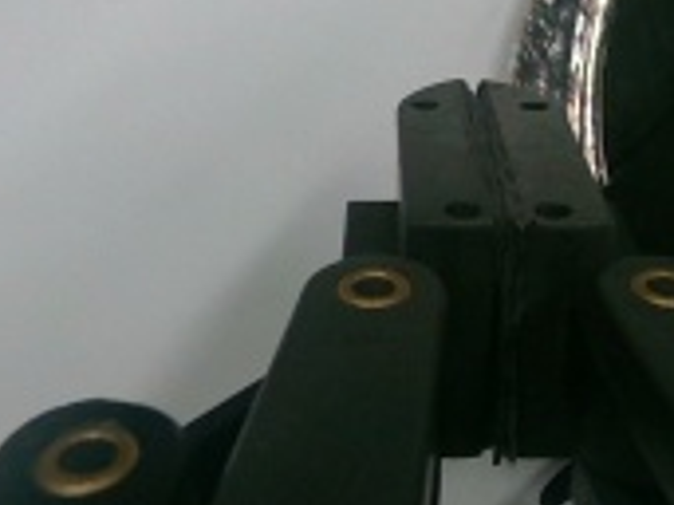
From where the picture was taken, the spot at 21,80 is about 153 mm away.
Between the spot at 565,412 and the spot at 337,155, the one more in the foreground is the spot at 565,412.
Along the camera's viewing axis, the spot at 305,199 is 140 mm out.
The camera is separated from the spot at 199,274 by 136 mm.
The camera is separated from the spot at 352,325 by 73 mm.
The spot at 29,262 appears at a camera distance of 140 mm.
